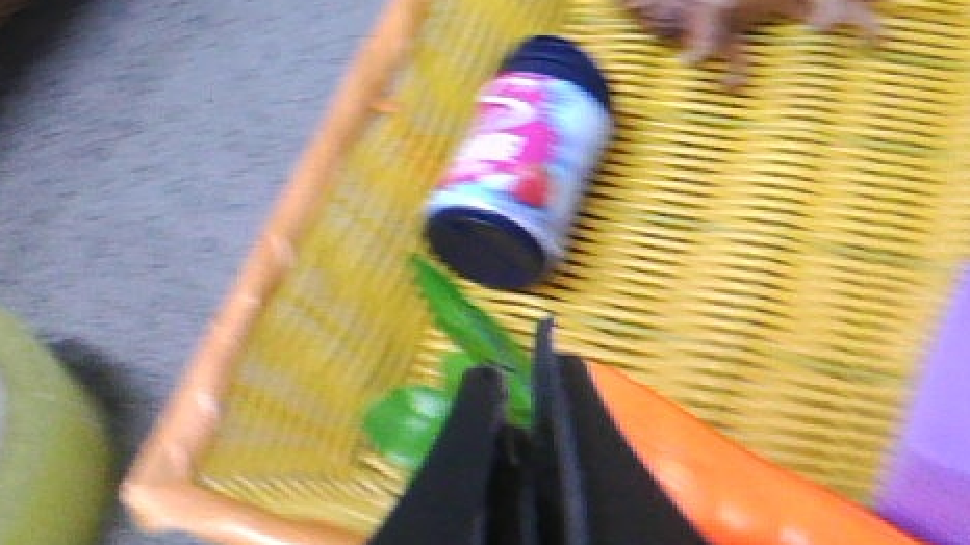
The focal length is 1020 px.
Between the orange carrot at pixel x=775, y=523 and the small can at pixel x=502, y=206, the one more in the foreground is the orange carrot.
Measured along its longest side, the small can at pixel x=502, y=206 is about 8.7 cm.
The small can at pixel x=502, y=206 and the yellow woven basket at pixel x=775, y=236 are 10.5 cm apart.
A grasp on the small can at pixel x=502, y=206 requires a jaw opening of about 4.3 cm.
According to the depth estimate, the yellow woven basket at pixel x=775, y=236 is 36.1 cm from the camera.
